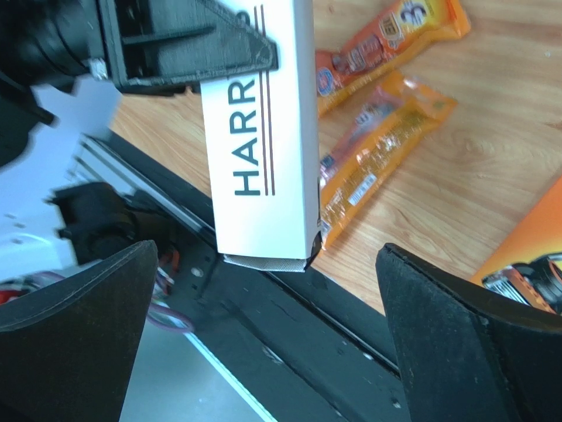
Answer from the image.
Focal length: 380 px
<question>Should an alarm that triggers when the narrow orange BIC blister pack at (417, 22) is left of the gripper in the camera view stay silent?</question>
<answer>yes</answer>
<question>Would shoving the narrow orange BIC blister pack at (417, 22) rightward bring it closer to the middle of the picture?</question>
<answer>no</answer>
